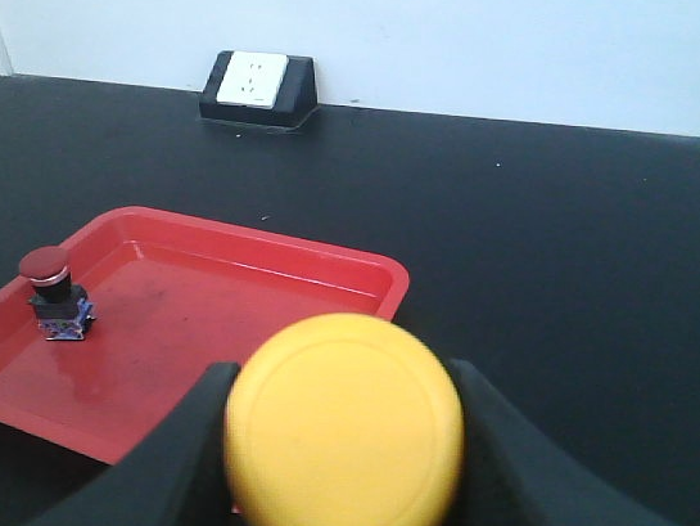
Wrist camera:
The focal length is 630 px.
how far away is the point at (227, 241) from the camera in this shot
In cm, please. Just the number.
61.1

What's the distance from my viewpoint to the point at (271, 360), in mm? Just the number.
106

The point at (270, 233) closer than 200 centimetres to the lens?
yep

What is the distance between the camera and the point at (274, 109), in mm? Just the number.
862

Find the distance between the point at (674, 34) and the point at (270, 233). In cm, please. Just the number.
51.9

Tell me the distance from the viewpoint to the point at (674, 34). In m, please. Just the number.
0.734

